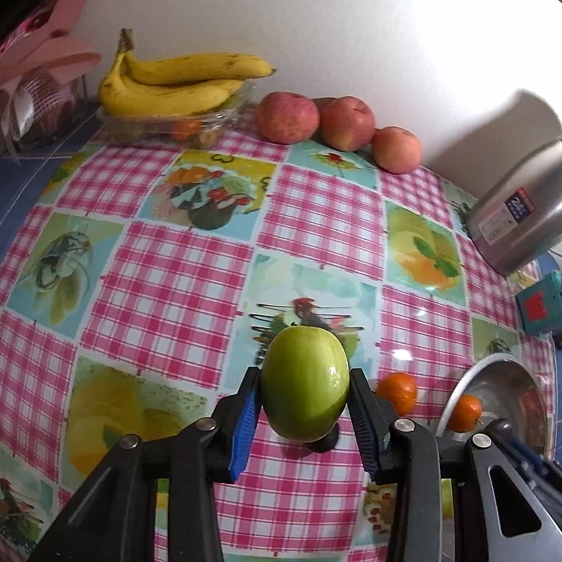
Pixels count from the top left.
Compared with 0.68 inches, is the green apple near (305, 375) narrower?
No
Would moving the steel bowl near (507, 389) left or right bring it to the horizontal centre of the image?
Left
How should the green apple near (305, 375) be displaced, using the camera's left/right, up/down and forward/back directions, so that it sits where the steel bowl near (507, 389) is? [inches]
9.5 inches to the right / 2.9 inches down / 5.3 inches forward
The green apple is the target. Does the tangerine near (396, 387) need to go farther from the camera or closer to it to reach it? Answer with one word.
Closer
For a robot that picked up the green apple, which way would it carry it to reach the tangerine, left or right in the frame?
Right
